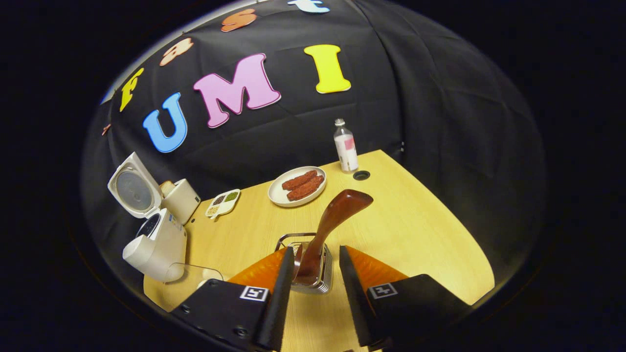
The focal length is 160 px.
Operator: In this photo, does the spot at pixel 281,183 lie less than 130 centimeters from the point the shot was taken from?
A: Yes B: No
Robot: A
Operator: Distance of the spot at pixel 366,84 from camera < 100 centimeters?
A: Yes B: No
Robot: A
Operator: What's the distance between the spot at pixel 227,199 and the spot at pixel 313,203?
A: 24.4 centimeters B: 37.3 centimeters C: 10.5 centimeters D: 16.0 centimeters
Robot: B
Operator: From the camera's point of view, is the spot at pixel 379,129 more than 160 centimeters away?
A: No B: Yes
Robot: A
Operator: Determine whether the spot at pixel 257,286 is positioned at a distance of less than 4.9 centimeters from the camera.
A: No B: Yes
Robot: A
